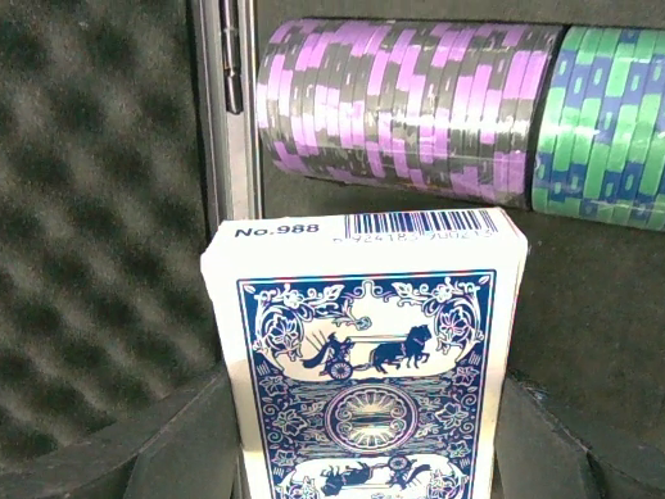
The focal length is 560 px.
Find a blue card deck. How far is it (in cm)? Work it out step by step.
Position in the image: (362, 300)
Endpoints: (231, 380), (504, 367)
Span in the image = √((504 - 231)² + (380 - 367)²) = 273 px
Real span ≈ 6.4 cm
Depth = focal length × real span / span in the image = 560 × 6.4 / 273 = 13.1 cm
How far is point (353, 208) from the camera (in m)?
0.156
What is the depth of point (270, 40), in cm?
13.4
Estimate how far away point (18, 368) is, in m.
0.186
